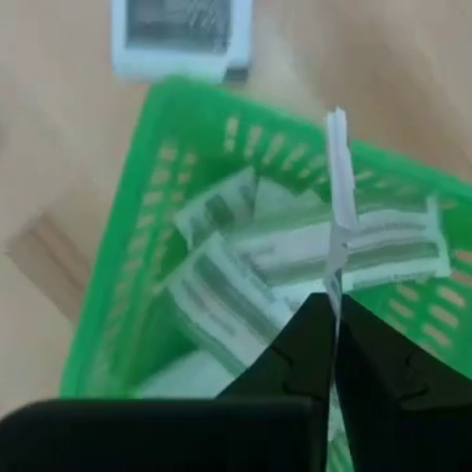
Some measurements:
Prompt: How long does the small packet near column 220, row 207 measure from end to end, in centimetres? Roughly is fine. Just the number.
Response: 3

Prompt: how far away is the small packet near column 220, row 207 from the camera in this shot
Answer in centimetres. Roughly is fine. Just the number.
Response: 15

